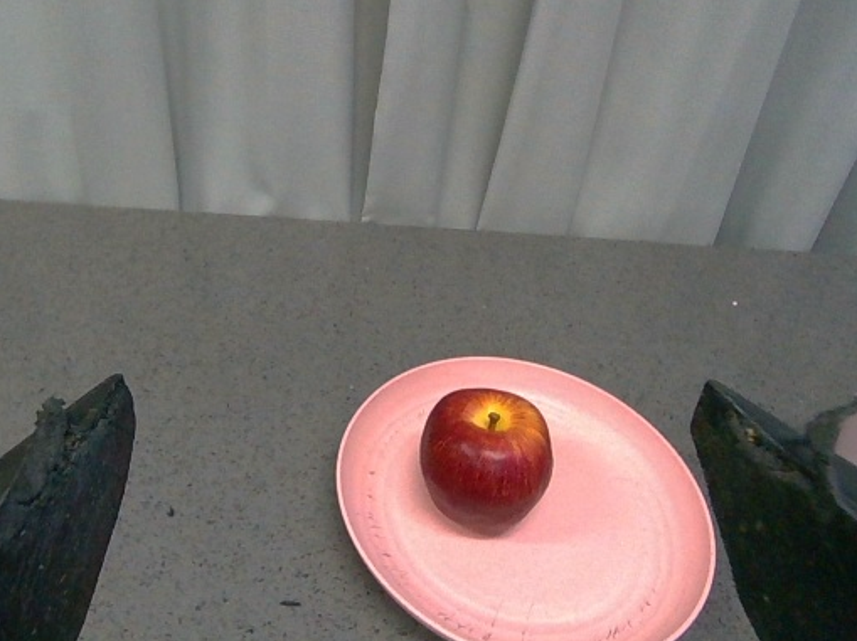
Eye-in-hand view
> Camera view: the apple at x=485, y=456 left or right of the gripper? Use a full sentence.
To reach the apple at x=485, y=456, the hand has to go right.
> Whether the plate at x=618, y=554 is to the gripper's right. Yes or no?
yes
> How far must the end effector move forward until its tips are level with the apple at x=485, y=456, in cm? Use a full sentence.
Only counting the approach direction, the apple at x=485, y=456 is forward of the fingertip plane by 19.4cm.
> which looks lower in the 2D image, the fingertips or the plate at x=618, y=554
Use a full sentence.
In the 2D image, the plate at x=618, y=554 appears lower than the fingertips.
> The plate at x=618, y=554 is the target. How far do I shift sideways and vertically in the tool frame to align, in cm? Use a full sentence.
The sideways and vertical offset from the gripper's axis to the plate at x=618, y=554 is 15.3cm to the right and 27.4cm down.
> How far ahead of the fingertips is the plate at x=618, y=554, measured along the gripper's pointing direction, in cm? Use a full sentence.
Measured along the approach axis, the fingertips are short of the plate at x=618, y=554 by 18.3cm.
